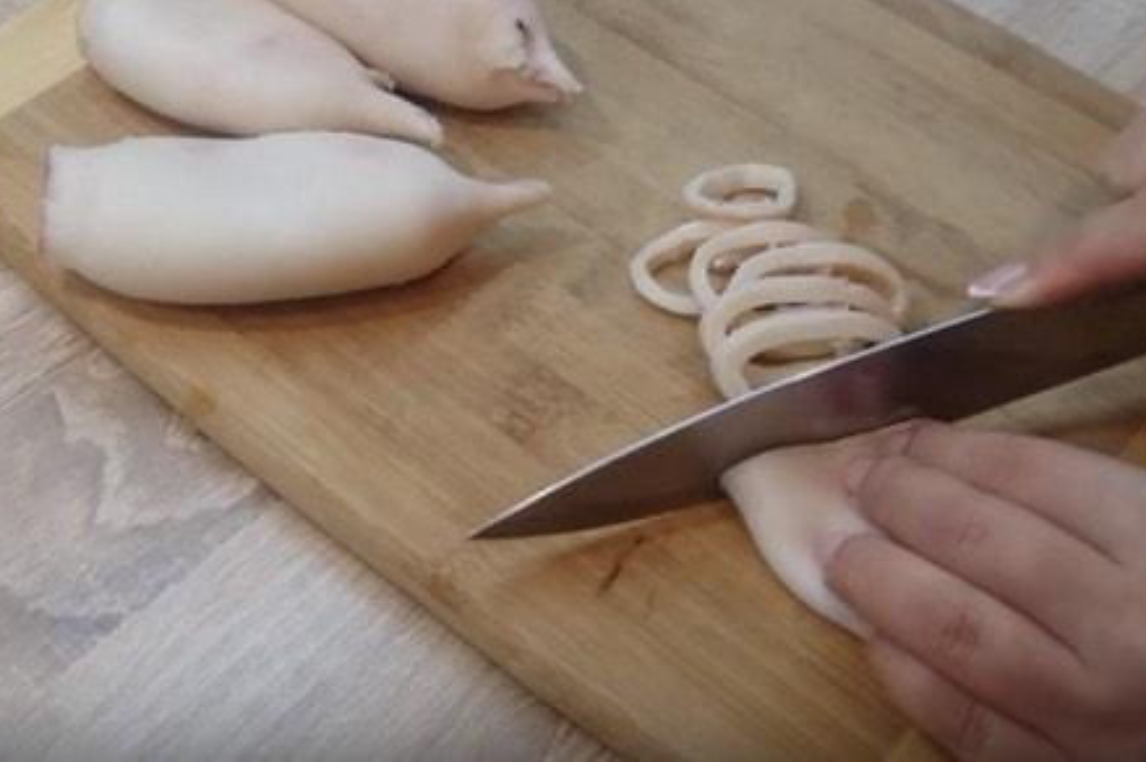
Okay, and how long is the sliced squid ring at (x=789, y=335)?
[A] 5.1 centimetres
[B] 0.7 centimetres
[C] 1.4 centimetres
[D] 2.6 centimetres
[A] 5.1 centimetres
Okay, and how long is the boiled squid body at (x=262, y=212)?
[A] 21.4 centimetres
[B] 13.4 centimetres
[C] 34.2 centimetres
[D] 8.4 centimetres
[B] 13.4 centimetres
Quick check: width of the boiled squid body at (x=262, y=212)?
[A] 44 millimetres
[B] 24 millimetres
[A] 44 millimetres
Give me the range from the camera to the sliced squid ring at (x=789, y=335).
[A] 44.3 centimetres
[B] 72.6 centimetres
[B] 72.6 centimetres
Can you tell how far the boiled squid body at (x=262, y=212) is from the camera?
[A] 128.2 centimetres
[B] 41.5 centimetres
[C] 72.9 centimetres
[C] 72.9 centimetres
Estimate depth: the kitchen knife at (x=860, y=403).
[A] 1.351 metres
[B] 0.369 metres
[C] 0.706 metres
[C] 0.706 metres
